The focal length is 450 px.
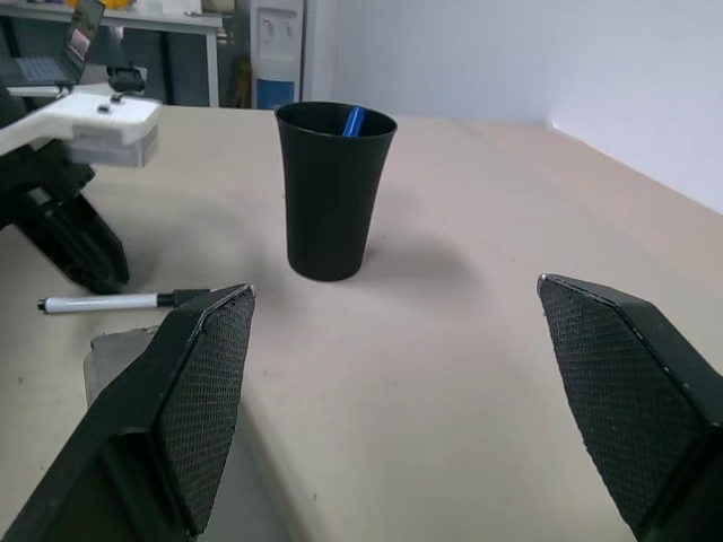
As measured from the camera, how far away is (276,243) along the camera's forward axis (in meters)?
0.34

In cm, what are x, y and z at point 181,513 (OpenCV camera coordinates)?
(-2.5, 3.6, 6.5)

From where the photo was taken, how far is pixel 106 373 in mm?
183

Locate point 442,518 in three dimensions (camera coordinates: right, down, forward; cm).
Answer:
(3.6, 10.2, 18.2)

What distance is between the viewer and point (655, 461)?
0.211 ft

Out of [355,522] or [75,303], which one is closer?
[355,522]

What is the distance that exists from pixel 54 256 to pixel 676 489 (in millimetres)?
280

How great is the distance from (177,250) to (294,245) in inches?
3.40

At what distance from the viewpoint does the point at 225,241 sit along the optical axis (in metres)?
0.34

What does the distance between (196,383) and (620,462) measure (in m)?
0.07

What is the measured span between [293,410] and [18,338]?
0.15 m

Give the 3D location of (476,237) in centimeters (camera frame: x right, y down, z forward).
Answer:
(10.5, -2.8, 38.6)

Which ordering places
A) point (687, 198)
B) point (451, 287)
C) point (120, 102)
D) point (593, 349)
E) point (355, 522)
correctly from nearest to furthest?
point (593, 349) < point (355, 522) < point (120, 102) < point (451, 287) < point (687, 198)

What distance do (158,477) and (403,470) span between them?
158 mm

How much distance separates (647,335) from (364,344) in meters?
0.20

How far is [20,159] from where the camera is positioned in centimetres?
20.3

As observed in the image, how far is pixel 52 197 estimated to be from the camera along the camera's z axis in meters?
0.22

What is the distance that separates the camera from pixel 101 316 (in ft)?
0.81

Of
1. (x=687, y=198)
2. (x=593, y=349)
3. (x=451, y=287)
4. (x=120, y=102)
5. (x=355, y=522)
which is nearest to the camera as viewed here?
(x=593, y=349)

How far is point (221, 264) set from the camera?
311 mm

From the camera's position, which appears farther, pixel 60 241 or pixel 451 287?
pixel 451 287

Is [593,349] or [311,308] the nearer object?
[593,349]

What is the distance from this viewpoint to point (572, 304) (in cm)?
8.8
